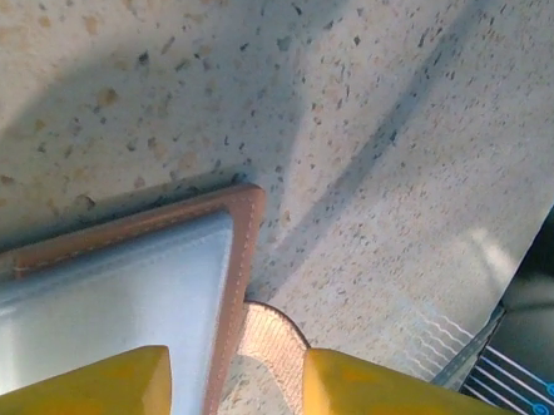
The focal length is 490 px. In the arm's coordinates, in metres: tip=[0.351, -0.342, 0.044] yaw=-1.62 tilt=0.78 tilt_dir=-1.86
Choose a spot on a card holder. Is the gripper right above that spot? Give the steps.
Card holder: at (117, 307)
Where the gripper would land: (169, 311)
Gap right in the image ≈ -0.011 m
Gap up in the image ≈ 0.010 m
Image right, in the arm's axes = (cos(yaw), sin(yaw)) = (cos(-1.62), sin(-1.62)) = (-0.049, -0.999)
Image up, in the arm's axes = (-sin(yaw), cos(yaw)) = (0.999, -0.049)
Move = gap right · image right + gap up · image up = -0.011 · (-0.049, -0.999) + 0.010 · (0.999, -0.049) = (0.011, 0.010) m
Target = tip + move = (0.351, -0.342) + (0.011, 0.010) = (0.362, -0.332) m
Length of the move = √(0.011² + 0.010²) = 0.015 m
Lined up (within 0.02 m)? 0.015 < 0.02, so yes
